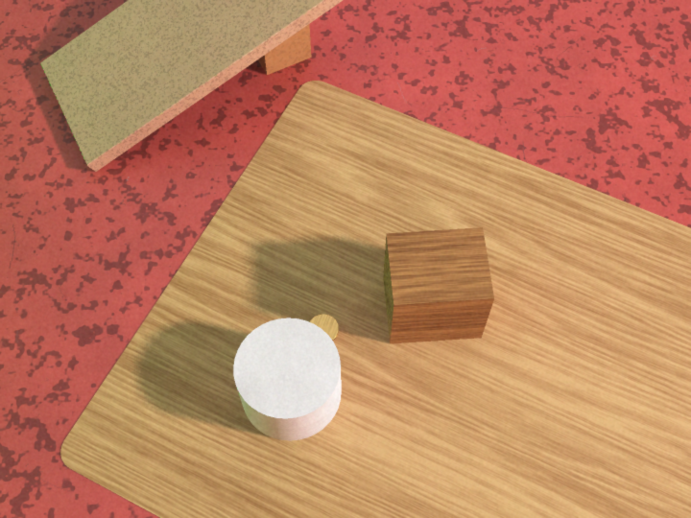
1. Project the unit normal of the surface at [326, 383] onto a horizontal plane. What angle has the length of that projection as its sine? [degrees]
0
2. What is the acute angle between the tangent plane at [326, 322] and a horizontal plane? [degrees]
0
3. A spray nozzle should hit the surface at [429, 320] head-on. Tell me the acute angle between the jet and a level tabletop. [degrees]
0
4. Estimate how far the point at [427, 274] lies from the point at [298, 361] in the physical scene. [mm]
82
